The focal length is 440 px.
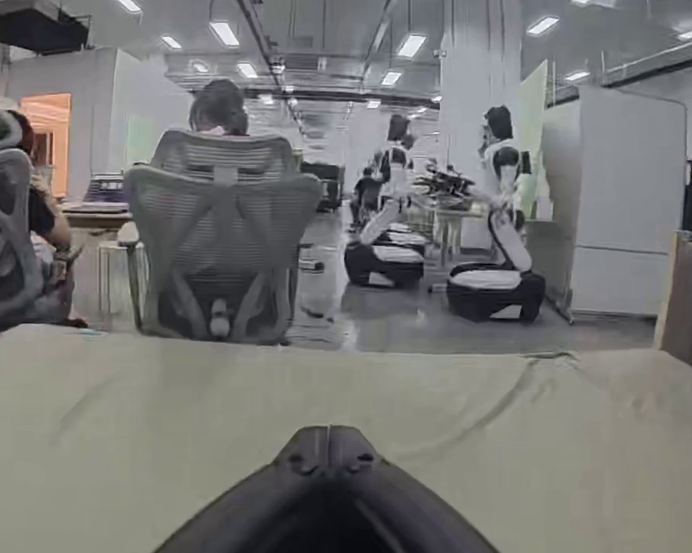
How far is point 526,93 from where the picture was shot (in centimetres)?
365.1

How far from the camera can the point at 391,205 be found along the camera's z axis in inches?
150.88

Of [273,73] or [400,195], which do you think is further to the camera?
[273,73]

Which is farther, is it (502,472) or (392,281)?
(392,281)

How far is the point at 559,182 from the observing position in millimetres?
3297

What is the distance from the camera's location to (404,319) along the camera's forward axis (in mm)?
3021

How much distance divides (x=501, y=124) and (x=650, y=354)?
2250mm

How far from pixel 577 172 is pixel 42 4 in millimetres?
6865

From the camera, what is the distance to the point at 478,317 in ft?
10.01

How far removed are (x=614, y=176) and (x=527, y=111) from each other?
1.13m

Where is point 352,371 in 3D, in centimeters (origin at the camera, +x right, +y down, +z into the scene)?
(1.7, 22.6, 102.3)

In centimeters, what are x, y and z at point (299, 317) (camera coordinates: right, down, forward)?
(-31.5, 27.8, 294.6)

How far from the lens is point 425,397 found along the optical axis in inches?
35.74

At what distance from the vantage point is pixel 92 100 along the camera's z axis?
5828mm

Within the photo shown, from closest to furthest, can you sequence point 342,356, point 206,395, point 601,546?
1. point 601,546
2. point 206,395
3. point 342,356

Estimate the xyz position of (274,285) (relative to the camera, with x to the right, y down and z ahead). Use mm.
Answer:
(-212, 28, 1290)

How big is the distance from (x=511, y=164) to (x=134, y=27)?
7.63 m

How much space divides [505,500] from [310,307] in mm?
2645

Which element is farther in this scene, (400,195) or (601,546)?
(400,195)

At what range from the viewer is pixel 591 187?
2909mm

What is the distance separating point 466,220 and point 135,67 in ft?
19.80

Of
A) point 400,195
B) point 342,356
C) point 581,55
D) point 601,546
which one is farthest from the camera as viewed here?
point 581,55

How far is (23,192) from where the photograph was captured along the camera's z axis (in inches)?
45.18
